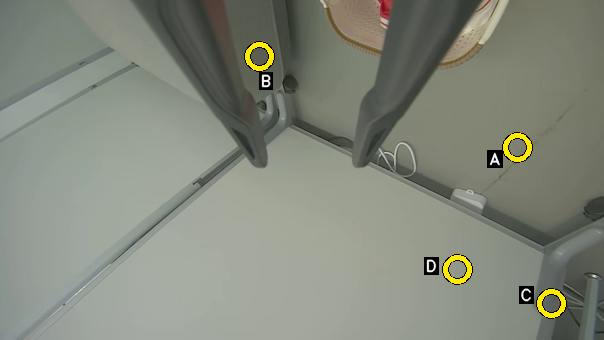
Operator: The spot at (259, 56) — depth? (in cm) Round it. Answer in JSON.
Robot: {"result_cm": 60}
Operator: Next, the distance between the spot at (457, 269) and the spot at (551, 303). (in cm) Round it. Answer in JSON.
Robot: {"result_cm": 21}
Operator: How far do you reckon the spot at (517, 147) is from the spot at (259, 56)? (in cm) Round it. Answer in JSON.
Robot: {"result_cm": 67}
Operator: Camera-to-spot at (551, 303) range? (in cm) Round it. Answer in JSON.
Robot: {"result_cm": 50}
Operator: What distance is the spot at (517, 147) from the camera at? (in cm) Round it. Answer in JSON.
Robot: {"result_cm": 53}
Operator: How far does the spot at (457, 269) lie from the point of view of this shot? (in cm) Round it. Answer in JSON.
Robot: {"result_cm": 58}
